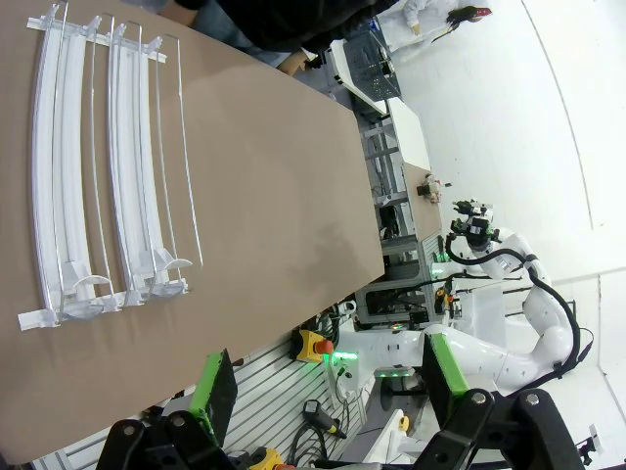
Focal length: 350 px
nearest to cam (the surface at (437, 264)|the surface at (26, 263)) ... the surface at (26, 263)
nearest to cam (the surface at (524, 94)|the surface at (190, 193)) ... the surface at (190, 193)
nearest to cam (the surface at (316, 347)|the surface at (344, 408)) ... the surface at (316, 347)
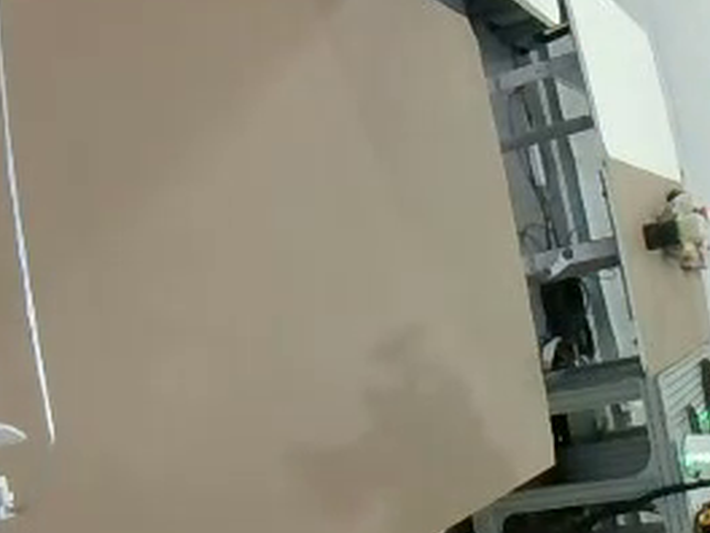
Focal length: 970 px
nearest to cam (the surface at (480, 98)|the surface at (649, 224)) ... the surface at (480, 98)
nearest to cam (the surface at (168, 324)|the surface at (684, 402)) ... the surface at (168, 324)
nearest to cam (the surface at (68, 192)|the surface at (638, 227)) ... the surface at (68, 192)
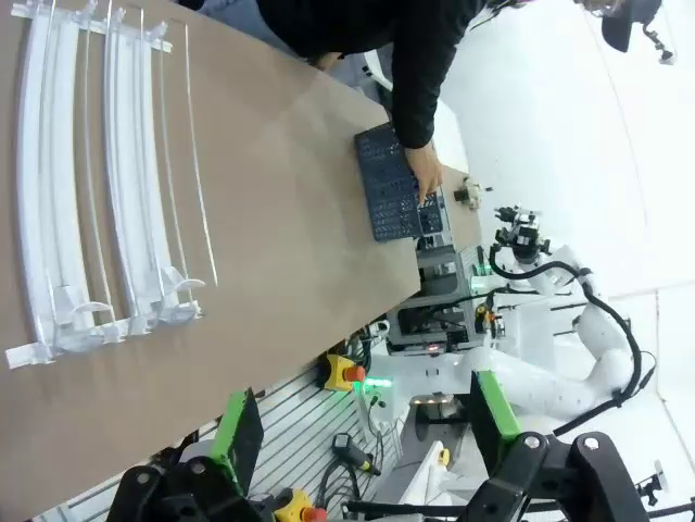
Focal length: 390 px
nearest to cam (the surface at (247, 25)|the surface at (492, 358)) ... the surface at (247, 25)
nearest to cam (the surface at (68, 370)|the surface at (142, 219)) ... the surface at (68, 370)
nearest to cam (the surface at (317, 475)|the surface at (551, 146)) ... the surface at (317, 475)
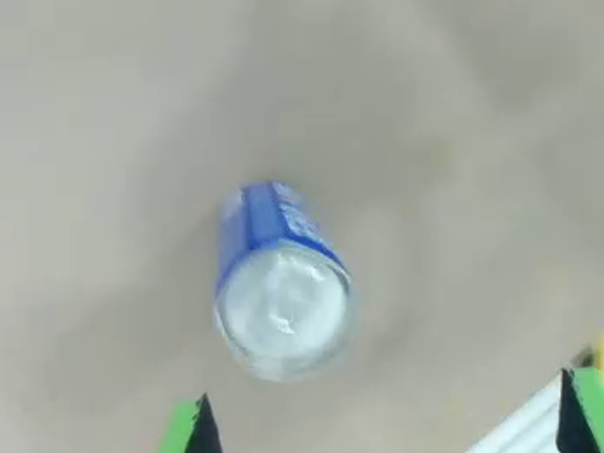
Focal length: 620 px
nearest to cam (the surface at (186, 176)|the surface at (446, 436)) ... the surface at (186, 176)
